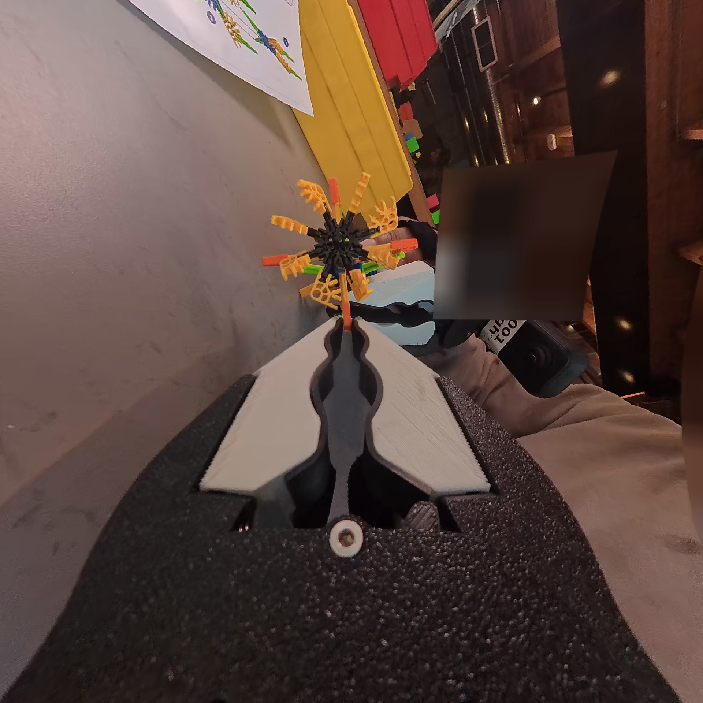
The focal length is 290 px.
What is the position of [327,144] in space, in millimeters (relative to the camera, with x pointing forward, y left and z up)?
(377, 31, 264)

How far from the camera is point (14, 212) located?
8.9cm

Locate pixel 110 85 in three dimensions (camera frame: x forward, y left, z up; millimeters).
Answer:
(135, 110, 121)

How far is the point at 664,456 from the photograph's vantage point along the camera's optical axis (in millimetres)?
310

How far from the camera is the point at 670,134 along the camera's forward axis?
9.388ft

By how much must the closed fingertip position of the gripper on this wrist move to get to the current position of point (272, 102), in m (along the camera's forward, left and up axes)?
(0.164, 0.085, 0.253)

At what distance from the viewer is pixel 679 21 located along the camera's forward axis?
8.116ft

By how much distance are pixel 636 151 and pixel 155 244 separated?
458.0 centimetres

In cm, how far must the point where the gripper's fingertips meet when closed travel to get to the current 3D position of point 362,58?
34.5

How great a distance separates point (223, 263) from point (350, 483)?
0.16m

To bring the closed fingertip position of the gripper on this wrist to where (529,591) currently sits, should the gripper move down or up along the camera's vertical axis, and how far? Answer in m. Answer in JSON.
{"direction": "down", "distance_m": 0.052}

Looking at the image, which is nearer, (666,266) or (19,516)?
(19,516)

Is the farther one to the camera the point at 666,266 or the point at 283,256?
the point at 666,266

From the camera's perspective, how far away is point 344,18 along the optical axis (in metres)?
0.30

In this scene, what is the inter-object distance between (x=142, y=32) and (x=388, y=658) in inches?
11.09

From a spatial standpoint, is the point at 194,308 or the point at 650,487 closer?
the point at 194,308

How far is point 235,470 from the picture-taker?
68 millimetres

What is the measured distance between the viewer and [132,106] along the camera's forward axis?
0.469ft

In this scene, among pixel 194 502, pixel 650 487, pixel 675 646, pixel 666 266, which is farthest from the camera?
pixel 666 266

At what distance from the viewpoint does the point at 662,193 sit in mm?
3113

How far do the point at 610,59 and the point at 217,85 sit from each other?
439.5 centimetres

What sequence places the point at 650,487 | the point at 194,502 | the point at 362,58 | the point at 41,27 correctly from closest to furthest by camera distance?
the point at 194,502, the point at 41,27, the point at 650,487, the point at 362,58

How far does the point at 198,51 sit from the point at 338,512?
1.057 feet

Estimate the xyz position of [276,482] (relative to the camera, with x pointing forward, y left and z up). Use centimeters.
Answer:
(6.5, 1.6, -2.9)

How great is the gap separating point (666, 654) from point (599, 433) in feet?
0.65

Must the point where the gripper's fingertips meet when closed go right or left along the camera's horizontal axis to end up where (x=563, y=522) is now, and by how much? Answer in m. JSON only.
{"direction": "right", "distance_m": 0.042}

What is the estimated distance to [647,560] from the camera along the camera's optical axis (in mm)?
241
